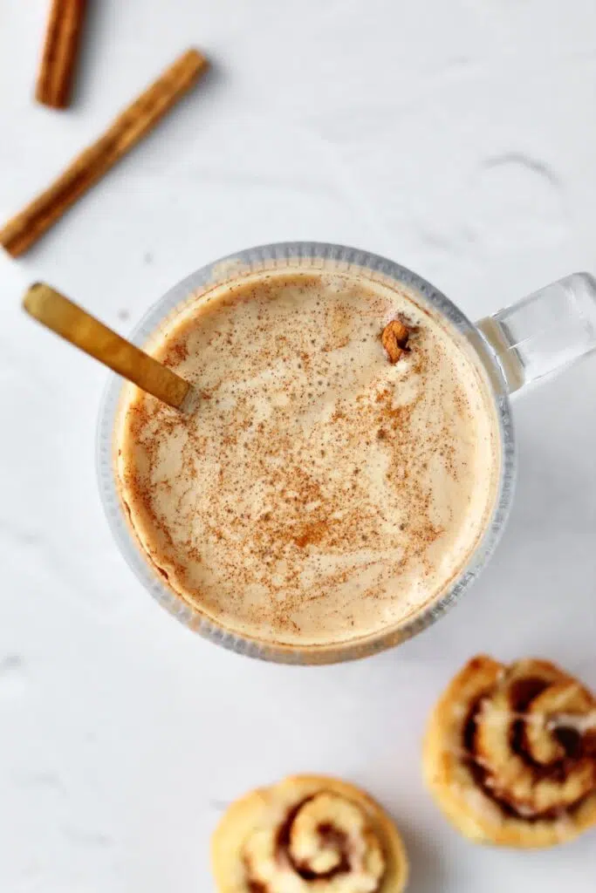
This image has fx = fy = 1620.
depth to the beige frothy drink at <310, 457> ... 33.7 cm
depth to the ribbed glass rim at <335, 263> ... 34.0 cm
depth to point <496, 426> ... 34.0 cm
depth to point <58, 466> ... 36.8 cm
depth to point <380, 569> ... 34.2 cm
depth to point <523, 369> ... 34.1 cm
